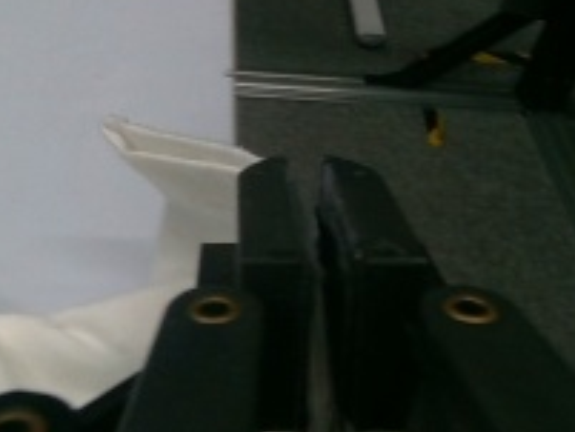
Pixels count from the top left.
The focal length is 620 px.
Estimate how far from the lens the spot at pixel <38, 321> is.
Options: 17.2 cm | 9.4 cm | 5.1 cm
Answer: 17.2 cm
At what distance from the camera does the spot at pixel <562, 304> appear?
Options: 105.7 cm | 197.9 cm
Answer: 105.7 cm
Tell me if the spot at pixel <376, 38> is nearer to the camera than 200 cm.
Options: Yes | No
Answer: Yes
Distance of the spot at pixel <55, 38> from the lens?
Options: 58.0 cm | 26.6 cm | 126.5 cm | 12.2 cm
Answer: 26.6 cm
Can you tell how much farther the camera is from the spot at pixel <533, 170> than from the spot at pixel <1, 247>?
Options: 70.8 cm | 107.8 cm | 164.1 cm
Answer: 107.8 cm
Looking at this photo, what's the depth of the spot at pixel <144, 18>?
Options: 28.4 cm | 7.2 cm | 14.3 cm | 56.5 cm
Answer: 28.4 cm
Work out how far the spot at pixel <144, 18> is from the spot at pixel <1, 247>.
Options: 49.5 cm | 14.1 cm | 21.4 cm | 32.5 cm
Answer: 14.1 cm
